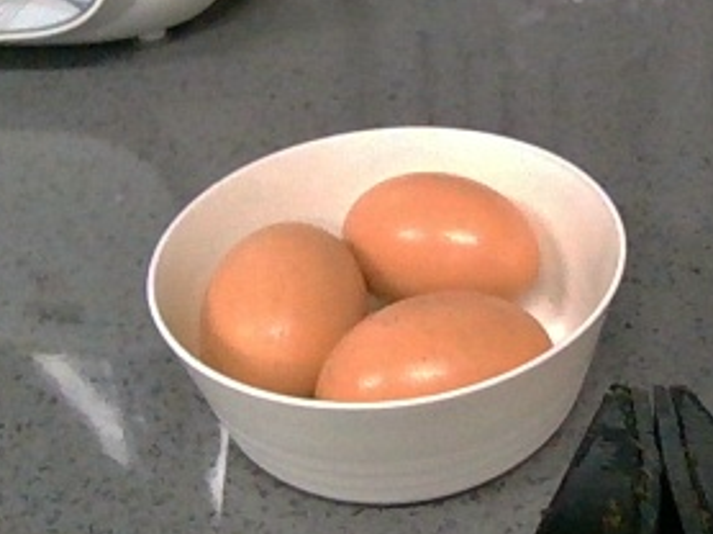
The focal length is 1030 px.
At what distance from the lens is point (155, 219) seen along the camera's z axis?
1.220 ft

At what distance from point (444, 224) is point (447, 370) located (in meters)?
0.061

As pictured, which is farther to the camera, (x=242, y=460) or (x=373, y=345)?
(x=242, y=460)

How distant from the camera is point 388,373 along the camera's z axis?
227 mm

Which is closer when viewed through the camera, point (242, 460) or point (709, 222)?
point (242, 460)

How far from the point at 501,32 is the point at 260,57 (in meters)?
0.114

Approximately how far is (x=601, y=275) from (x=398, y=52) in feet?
0.801

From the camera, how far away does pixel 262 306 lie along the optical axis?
0.840 ft

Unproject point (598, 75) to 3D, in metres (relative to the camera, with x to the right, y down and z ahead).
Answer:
(0.105, -0.083, 0.432)

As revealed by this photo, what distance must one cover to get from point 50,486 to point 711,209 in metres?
0.218

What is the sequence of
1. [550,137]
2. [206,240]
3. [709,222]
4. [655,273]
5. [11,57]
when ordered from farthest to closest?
1. [11,57]
2. [550,137]
3. [709,222]
4. [655,273]
5. [206,240]

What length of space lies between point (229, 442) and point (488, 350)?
0.269 feet

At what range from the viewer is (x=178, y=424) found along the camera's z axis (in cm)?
28.5

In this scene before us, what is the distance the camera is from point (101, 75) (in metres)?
0.476

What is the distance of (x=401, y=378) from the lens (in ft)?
0.739

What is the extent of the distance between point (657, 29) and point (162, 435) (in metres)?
0.310

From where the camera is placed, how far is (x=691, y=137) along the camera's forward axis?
0.379 meters

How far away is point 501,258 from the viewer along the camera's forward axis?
27.4cm

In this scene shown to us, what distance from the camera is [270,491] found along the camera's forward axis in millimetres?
261

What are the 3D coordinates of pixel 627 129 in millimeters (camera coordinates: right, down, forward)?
(106, -54, 390)

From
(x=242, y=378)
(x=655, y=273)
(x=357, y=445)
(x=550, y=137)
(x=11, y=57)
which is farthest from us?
(x=11, y=57)

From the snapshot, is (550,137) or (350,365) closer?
(350,365)

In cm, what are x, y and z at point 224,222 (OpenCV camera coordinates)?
(-3.4, -1.3, 28.4)
